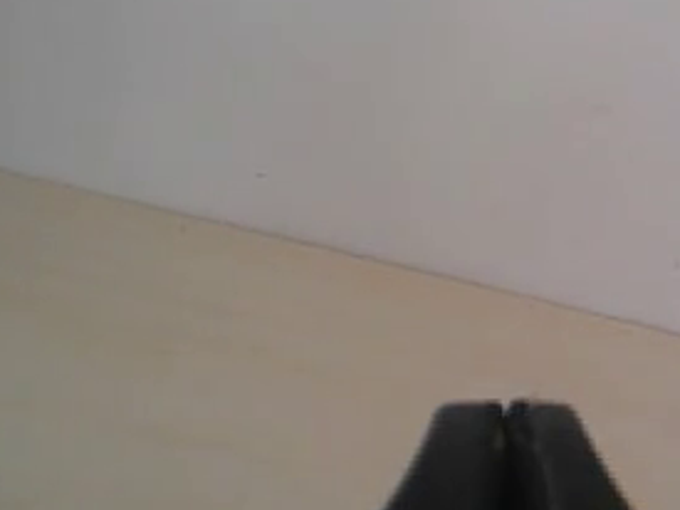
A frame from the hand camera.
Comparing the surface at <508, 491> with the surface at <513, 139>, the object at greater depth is the surface at <513, 139>.
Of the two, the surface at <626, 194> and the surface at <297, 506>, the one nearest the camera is the surface at <297, 506>.
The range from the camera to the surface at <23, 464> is 0.49 metres.
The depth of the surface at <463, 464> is 0.10 metres.
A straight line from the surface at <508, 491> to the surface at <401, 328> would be 0.56 metres long.
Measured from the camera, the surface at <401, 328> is 0.65 metres away.
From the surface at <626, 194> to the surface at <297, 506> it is 0.30 metres.
